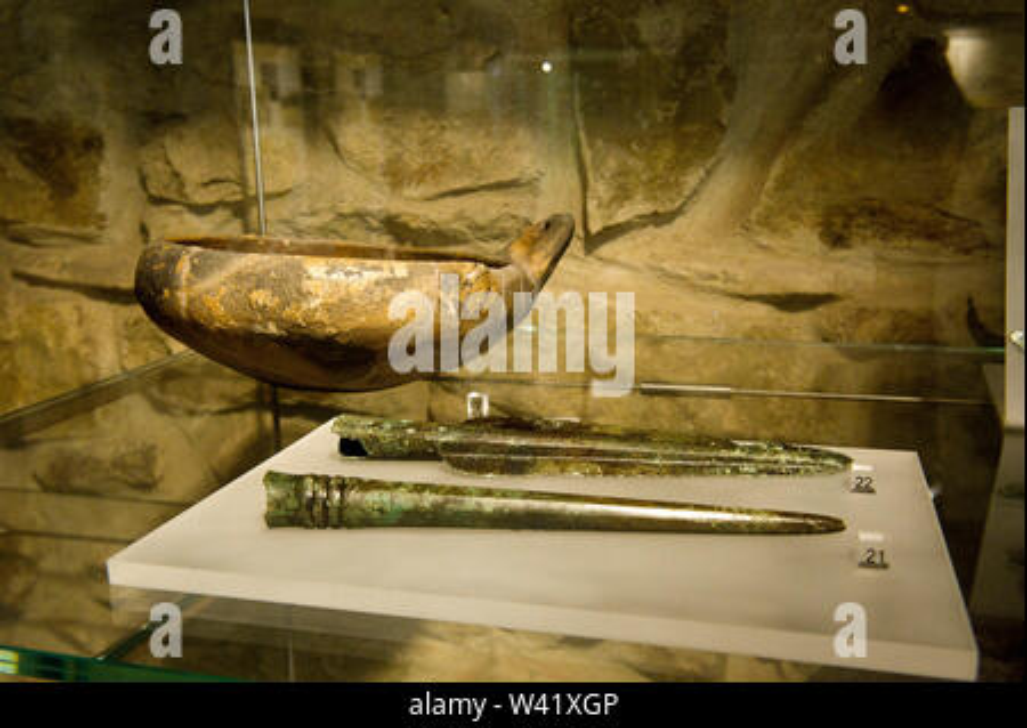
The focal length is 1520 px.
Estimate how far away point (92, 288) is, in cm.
112.6
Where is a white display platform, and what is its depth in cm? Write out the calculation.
Position in the image: (601, 569)
Endpoints: (115, 555), (957, 589)
Size in pixels = sqrt((957 - 115)**2 + (589 - 555)**2) = 843 px
True size ~ 41.6 cm
Distance = focal length * true size / size in pixels = 1520 * 41.6 / 843 = 75.0 cm
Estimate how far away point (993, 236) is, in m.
0.930
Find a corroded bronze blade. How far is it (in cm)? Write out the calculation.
Position in the image: (503, 507)
Endpoints: (270, 498), (840, 526)
Size in pixels = sqrt((840 - 270)**2 + (526 - 498)**2) = 571 px
True size ~ 30.0 cm
Distance = focal length * true size / size in pixels = 1520 * 30.0 / 571 = 79.9 cm
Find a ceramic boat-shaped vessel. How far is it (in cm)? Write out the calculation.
Position in the image: (322, 297)
Endpoints: (149, 316), (546, 279)
Size in pixels = sqrt((546 - 149)**2 + (316 - 279)**2) = 399 px
True size ~ 21.0 cm
Distance = focal length * true size / size in pixels = 1520 * 21.0 / 399 = 80.0 cm
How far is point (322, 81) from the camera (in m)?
1.044
